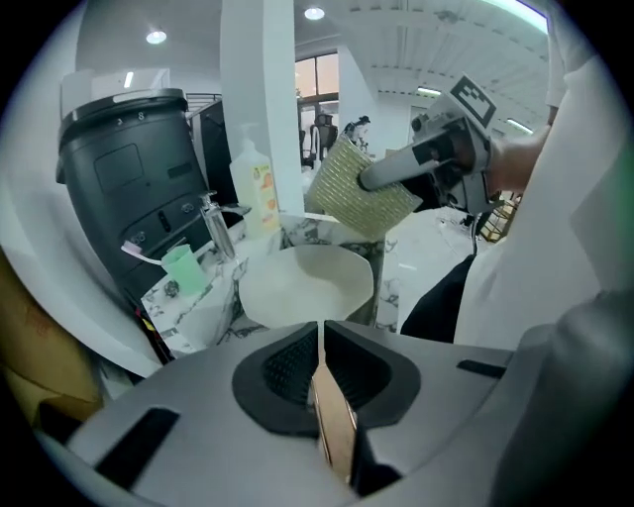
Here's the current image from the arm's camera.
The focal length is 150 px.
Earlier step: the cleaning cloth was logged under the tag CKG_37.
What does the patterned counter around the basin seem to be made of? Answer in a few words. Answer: Marble or a marble-look material
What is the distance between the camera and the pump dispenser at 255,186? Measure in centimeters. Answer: 34.6 cm
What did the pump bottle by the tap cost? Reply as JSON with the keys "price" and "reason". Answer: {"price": null, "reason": "The photo doesn't show what the bottle cost."}
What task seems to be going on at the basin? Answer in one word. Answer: Cleaning
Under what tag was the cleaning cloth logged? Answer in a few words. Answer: Tag CKG_37
